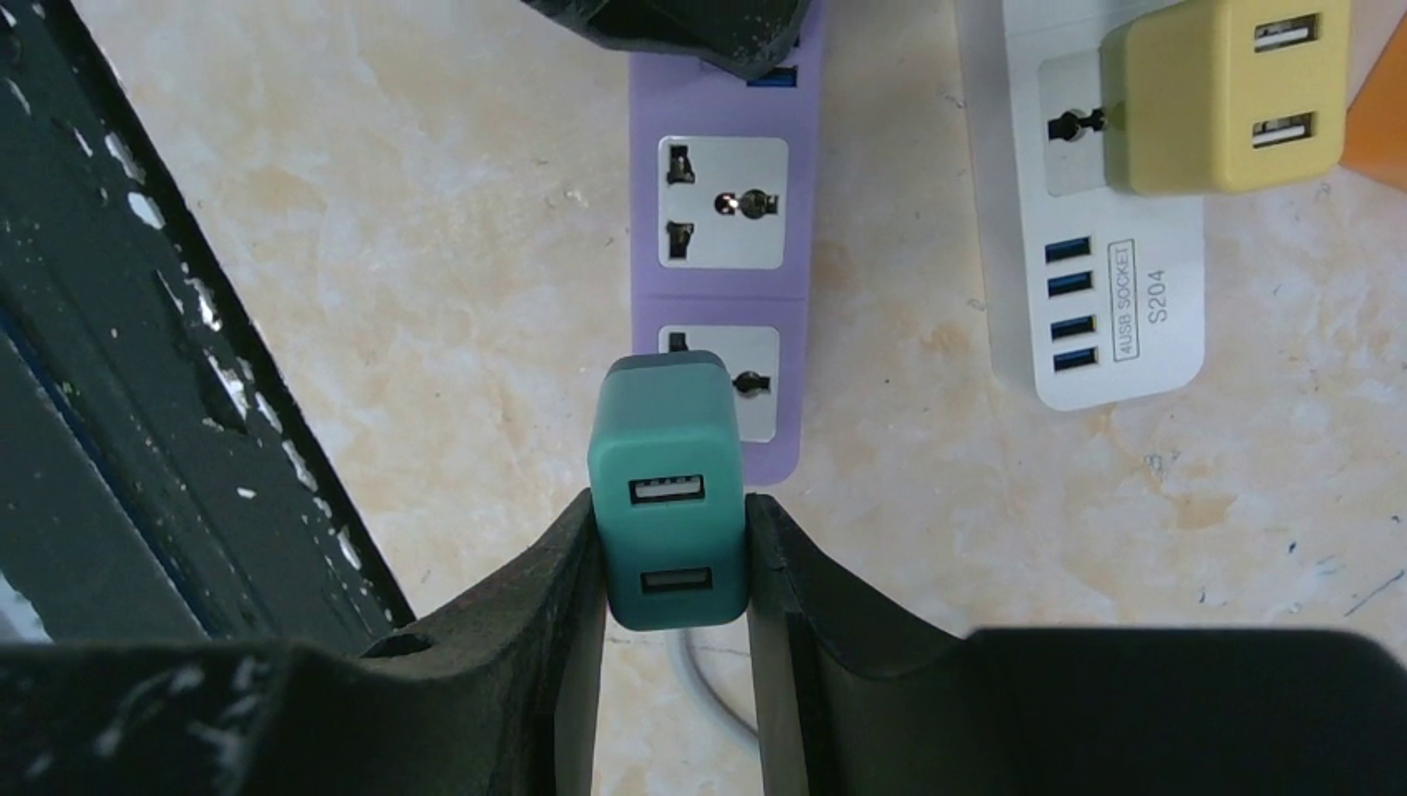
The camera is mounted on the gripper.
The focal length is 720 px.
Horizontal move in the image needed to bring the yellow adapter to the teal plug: left.
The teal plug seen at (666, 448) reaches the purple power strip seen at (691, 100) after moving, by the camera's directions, 0.1 inches right, 3.3 inches up and 2.6 inches forward.
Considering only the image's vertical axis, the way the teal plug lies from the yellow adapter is down.
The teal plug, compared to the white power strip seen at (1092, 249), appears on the left side in the image.
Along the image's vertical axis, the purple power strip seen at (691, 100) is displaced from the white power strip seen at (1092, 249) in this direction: up.
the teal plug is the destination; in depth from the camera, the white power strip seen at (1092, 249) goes closer
